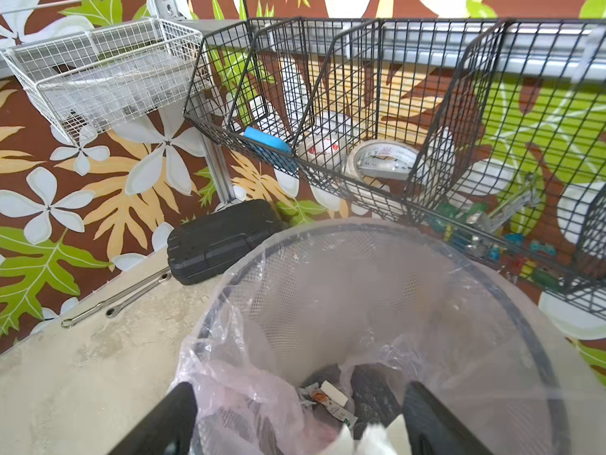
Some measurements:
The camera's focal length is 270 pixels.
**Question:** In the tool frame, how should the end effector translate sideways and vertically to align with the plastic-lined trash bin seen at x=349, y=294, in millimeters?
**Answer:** right by 57mm, down by 100mm

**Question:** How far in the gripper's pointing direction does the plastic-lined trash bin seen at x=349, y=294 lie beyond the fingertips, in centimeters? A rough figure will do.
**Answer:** approximately 19cm

